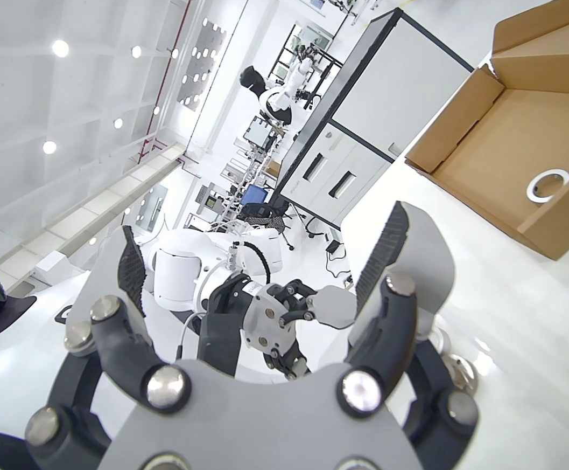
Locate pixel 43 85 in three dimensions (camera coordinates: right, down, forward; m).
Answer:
(-3.383, -2.076, 3.096)

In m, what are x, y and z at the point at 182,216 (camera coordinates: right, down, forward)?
(-2.554, -0.426, 6.178)

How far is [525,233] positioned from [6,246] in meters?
6.064

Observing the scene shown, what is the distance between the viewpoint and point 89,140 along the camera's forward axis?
449.9 cm

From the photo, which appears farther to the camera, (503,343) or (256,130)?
(256,130)

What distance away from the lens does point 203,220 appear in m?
6.004

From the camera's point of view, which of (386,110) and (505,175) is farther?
(386,110)

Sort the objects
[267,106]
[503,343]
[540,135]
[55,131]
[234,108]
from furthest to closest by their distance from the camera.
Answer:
[234,108]
[55,131]
[267,106]
[540,135]
[503,343]

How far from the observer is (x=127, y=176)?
18.677 feet

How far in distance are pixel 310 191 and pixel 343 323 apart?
799 millimetres

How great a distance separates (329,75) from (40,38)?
3645 mm

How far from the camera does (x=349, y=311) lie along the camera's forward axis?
0.254m

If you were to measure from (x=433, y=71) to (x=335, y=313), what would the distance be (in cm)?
90.5

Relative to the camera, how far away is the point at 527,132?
1.268ft

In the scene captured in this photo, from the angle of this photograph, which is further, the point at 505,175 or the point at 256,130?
the point at 256,130

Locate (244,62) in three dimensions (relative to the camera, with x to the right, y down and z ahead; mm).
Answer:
(-939, -3853, 5395)

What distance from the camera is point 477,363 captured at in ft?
1.055

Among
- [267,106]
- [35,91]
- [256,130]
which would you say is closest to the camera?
[267,106]

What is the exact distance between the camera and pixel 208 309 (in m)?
0.284

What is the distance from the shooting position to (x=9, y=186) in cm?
344.8

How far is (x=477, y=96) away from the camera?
0.472 m

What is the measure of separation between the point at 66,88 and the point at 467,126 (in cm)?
514.6

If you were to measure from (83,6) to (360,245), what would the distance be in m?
4.906
